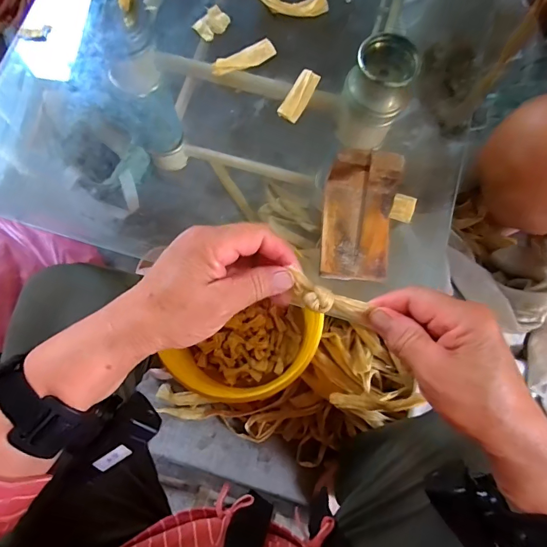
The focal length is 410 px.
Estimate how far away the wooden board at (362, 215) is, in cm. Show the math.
Edge pixels: (368, 151), (347, 279)
Physical span ≈ 11.7 cm
Apparent span = sqrt((368 - 347)^2 + (279 - 151)^2) = 130 px
Distance = focal length * physical span / apparent span = 410 * 11.7 / 130 = 36.9 cm
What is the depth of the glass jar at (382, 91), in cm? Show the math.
Edge pixels: (393, 33), (360, 150)
Physical span ≈ 15.3 cm
Apparent span = sqrt((393 - 360)^2 + (150 - 33)^2) = 122 px
Distance = focal length * physical span / apparent span = 410 * 15.3 / 122 = 51.4 cm
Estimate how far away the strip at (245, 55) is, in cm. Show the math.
Edge pixels: (212, 73), (274, 46)
Physical span ≈ 7.2 cm
Apparent span = sqrt((274 - 212)^2 + (73 - 46)^2) = 68 px
Distance = focal length * physical span / apparent span = 410 * 7.2 / 68 = 43.4 cm
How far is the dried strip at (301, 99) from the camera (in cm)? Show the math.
Edge pixels: (314, 73), (285, 119)
Physical span ≈ 5.9 cm
Apparent span = sqrt((314 - 285)^2 + (119 - 73)^2) = 54 px
Distance = focal length * physical span / apparent span = 410 * 5.9 / 54 = 44.8 cm
